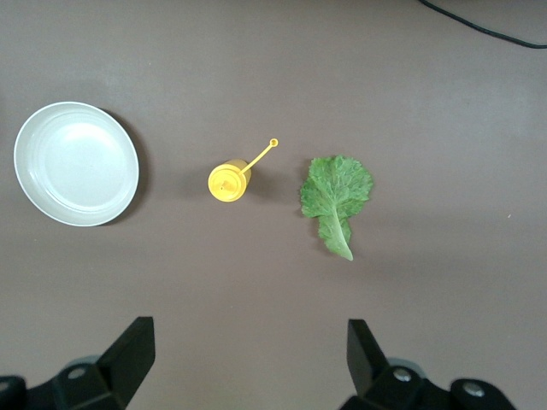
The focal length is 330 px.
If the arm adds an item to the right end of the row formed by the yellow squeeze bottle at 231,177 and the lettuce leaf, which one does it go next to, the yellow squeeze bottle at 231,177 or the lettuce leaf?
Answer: the lettuce leaf
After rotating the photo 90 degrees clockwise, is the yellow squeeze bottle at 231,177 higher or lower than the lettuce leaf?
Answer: higher
